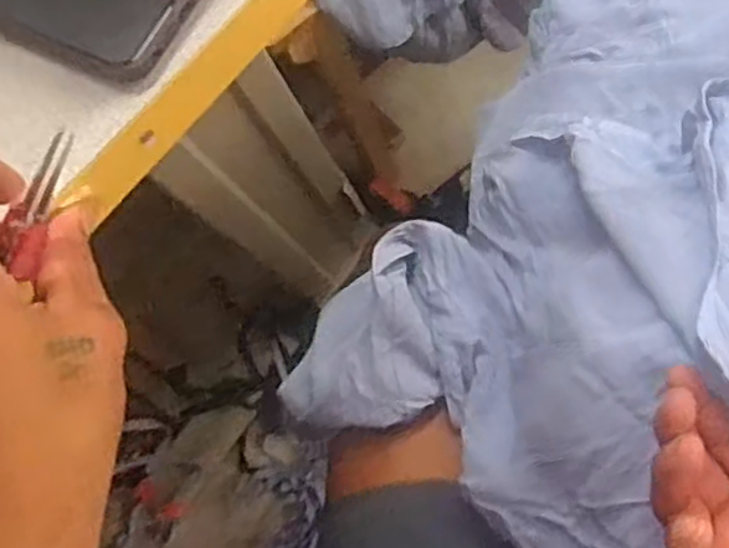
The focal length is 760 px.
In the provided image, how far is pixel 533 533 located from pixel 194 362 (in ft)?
2.25

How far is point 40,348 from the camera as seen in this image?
0.28 m

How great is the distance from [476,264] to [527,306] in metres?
0.05

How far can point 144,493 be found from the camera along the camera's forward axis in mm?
1000

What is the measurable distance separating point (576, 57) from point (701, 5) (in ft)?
0.29

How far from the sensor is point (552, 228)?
0.46 metres

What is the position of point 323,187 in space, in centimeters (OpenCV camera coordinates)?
(-3.5, -9.0, 78.4)

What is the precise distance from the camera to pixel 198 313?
105.6 cm

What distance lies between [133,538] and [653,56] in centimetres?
81.7

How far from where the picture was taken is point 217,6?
0.35m

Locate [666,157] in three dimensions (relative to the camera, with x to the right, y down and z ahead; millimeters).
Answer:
(184, -70, 433)

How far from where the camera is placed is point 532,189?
0.46 m

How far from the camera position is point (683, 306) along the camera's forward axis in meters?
0.35

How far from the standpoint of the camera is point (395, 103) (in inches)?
41.61

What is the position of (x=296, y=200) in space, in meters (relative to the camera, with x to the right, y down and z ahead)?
(-0.057, -0.073, 0.746)

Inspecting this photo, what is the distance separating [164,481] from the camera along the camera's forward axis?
1.01m

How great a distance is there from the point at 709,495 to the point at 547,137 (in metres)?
0.23

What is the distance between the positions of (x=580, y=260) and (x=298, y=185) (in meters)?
0.38
